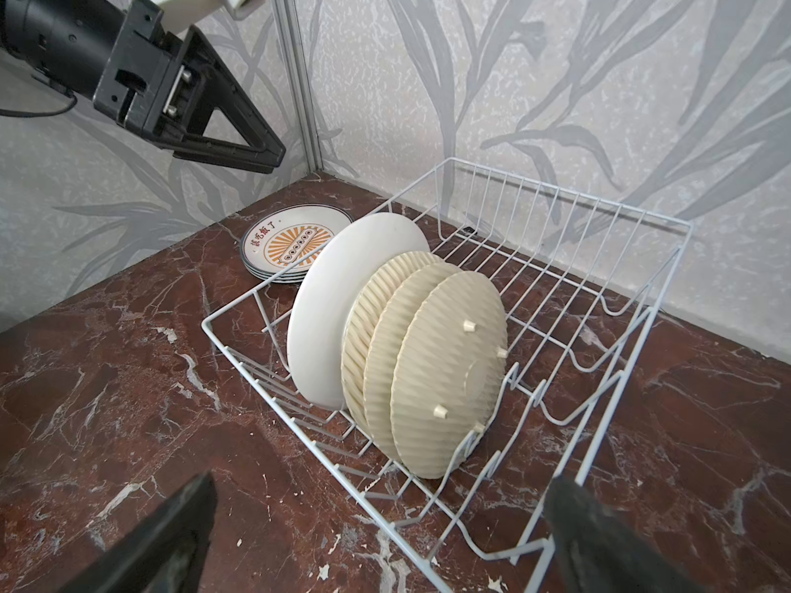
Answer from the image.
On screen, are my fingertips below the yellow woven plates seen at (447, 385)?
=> yes
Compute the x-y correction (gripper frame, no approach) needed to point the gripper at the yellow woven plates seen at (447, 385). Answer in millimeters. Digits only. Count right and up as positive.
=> [54, -89]
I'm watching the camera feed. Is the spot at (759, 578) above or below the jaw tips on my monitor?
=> below
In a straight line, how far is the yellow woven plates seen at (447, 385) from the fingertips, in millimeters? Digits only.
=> 181
